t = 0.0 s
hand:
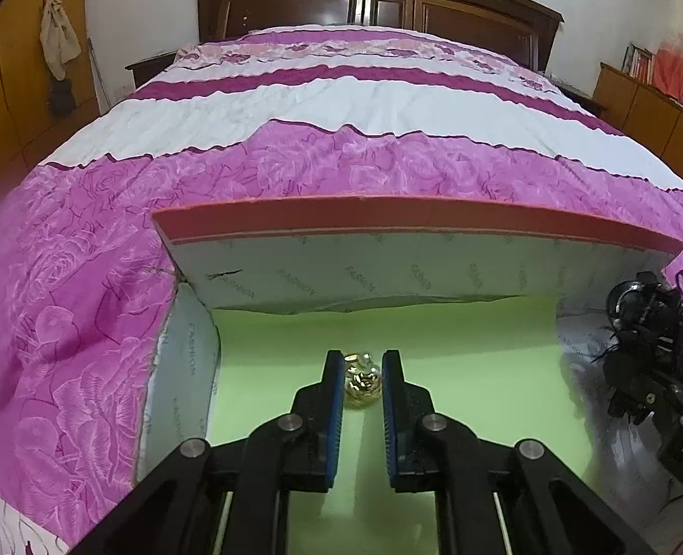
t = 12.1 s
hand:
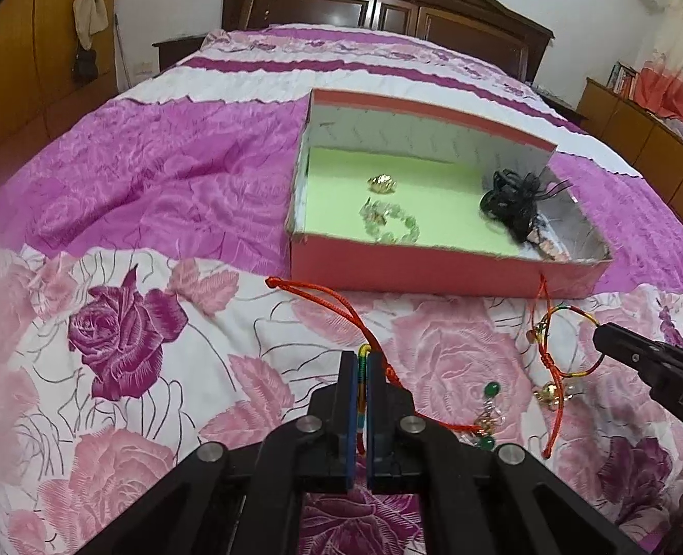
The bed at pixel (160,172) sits 28.2 centimetres from the camera.
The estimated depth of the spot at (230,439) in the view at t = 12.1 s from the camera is 13.6 centimetres.
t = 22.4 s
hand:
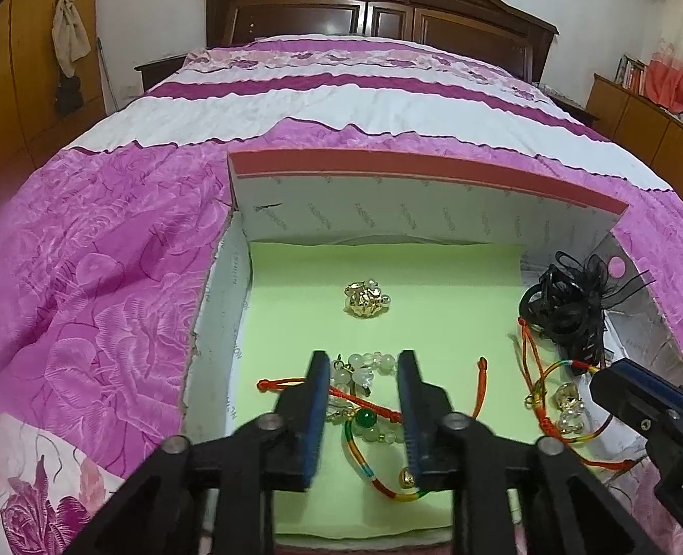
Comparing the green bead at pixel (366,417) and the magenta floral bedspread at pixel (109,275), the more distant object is the magenta floral bedspread.
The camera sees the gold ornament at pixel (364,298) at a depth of 18.4 centimetres.
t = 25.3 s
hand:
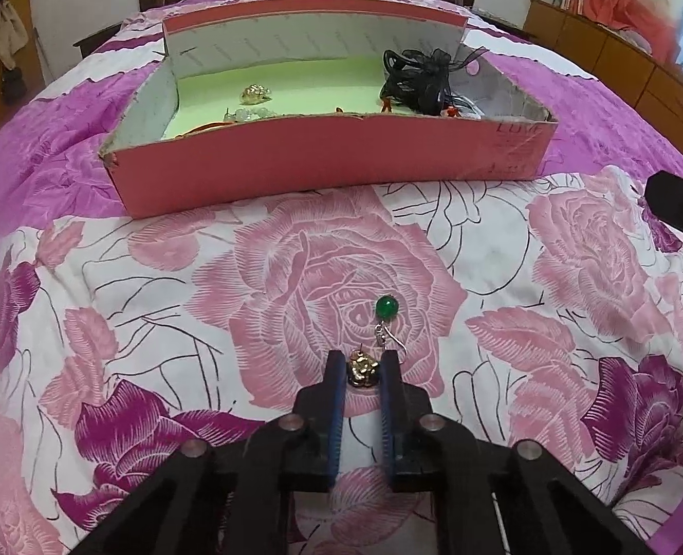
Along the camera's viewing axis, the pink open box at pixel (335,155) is 14.8 centimetres out.
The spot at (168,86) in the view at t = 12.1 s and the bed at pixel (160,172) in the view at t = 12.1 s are 42.9 centimetres apart.
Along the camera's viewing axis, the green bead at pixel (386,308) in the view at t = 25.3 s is 13.1 centimetres out.
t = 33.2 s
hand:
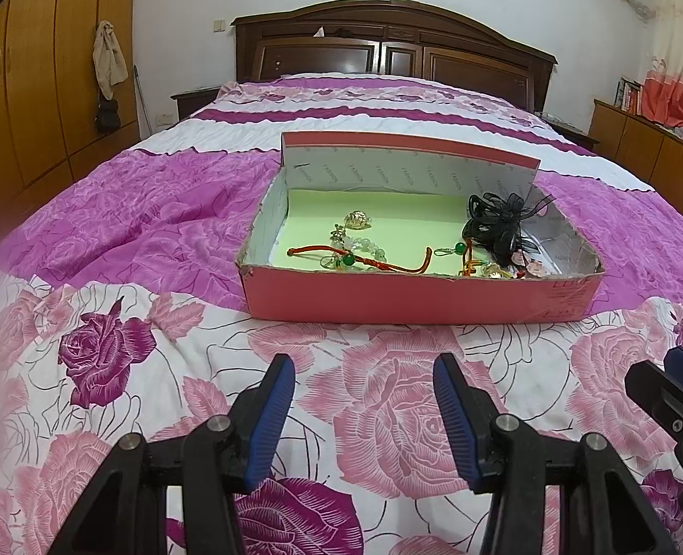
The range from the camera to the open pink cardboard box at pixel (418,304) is 19.5 centimetres.
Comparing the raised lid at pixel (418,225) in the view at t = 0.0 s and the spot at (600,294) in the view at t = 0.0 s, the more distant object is the spot at (600,294) in the view at t = 0.0 s.
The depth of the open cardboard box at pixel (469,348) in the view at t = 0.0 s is 15.3 centimetres.
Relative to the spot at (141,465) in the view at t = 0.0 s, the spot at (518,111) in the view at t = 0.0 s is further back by 41.7 centimetres.
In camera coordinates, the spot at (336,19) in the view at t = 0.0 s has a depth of 117.5 centimetres.
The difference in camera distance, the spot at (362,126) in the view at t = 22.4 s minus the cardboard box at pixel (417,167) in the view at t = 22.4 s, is 23.9 centimetres.
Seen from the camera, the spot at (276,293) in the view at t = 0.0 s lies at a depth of 13.5 centimetres.
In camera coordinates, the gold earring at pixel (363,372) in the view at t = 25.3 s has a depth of 11.3 centimetres.
